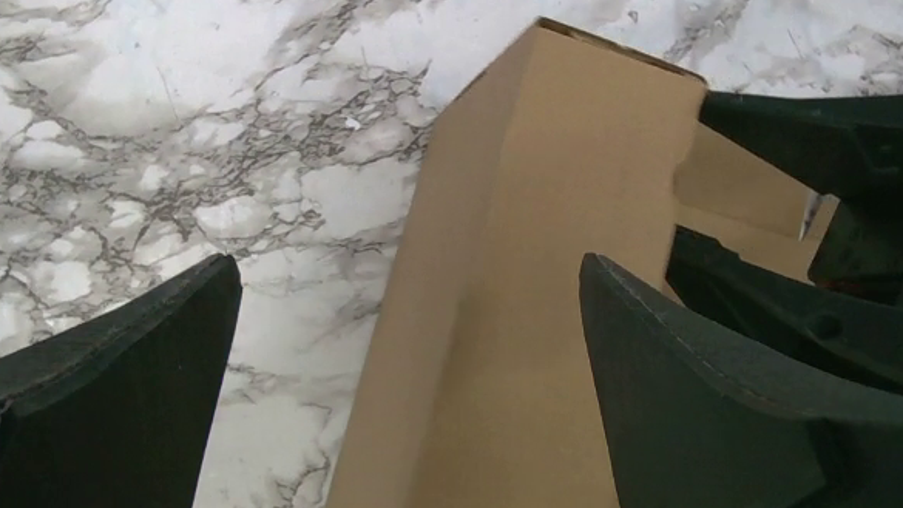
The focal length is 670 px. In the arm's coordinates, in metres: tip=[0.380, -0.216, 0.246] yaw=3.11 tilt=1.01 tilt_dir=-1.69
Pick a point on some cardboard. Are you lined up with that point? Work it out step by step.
Cardboard: at (576, 161)
Going straight down, the gripper lands at: (361, 269)
Error right in the picture ≈ 0.058 m
Error up in the picture ≈ 0.034 m
Picture right, in the arm's axes = (cos(yaw), sin(yaw)) = (cos(3.11), sin(3.11)) = (-1.000, 0.032)
Picture up, in the arm's axes = (-sin(yaw), cos(yaw)) = (-0.032, -1.000)
Move = error right · picture right + error up · picture up = 0.058 · (-1.000, 0.032) + 0.034 · (-0.032, -1.000) = (-0.059, -0.032) m
Target = tip + move = (0.380, -0.216) + (-0.059, -0.032) = (0.321, -0.248) m
Length of the move = √((-0.059)² + (-0.032)²) = 0.067 m
Lined up (within 0.02 m)? 0.067 ≥ 0.02, so no
